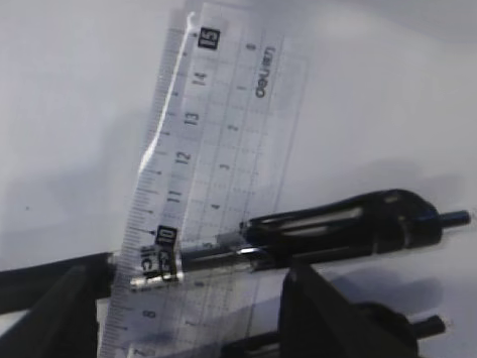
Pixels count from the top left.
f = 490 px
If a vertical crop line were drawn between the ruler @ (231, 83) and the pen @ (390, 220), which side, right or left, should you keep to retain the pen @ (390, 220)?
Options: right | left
right
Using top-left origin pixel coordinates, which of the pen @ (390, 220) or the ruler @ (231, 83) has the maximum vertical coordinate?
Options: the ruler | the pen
the pen
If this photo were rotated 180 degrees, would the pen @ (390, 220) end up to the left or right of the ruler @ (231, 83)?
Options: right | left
left
